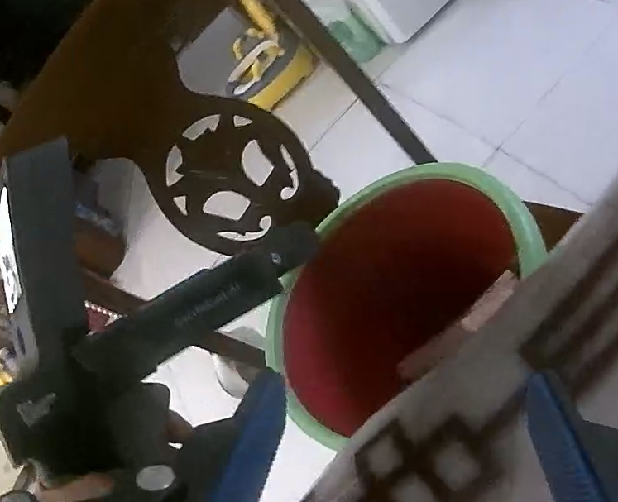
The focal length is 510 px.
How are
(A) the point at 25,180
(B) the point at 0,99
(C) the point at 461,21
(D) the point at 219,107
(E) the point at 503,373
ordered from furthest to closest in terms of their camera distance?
(B) the point at 0,99
(C) the point at 461,21
(D) the point at 219,107
(E) the point at 503,373
(A) the point at 25,180

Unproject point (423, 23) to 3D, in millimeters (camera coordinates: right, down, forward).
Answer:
(364, -774, 1572)

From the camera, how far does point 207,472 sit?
8.4cm

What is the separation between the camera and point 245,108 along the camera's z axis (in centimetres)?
53.1

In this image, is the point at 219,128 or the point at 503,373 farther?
the point at 219,128

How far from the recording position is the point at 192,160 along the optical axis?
52.5 cm

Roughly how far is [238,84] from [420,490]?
1872mm

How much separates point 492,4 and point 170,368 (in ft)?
5.362

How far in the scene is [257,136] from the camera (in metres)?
0.548

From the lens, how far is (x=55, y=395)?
15.4 cm

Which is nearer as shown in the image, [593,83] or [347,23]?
[593,83]

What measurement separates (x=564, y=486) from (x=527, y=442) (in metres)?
0.151

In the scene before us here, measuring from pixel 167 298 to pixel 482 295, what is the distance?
0.400m

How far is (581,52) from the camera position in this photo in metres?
1.145

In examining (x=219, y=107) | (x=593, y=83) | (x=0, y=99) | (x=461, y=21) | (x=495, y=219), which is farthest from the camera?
(x=0, y=99)

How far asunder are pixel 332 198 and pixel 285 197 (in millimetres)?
64

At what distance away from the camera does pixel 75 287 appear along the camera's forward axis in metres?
0.173

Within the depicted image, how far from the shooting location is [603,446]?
0.078 metres

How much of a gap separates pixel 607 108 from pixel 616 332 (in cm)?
107.3

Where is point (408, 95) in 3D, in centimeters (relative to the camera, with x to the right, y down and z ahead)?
(29.3, -47.7, 148.6)

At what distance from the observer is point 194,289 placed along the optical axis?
0.183 metres

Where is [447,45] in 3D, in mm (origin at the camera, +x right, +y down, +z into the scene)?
(419, -653, 1474)

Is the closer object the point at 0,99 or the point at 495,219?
the point at 495,219
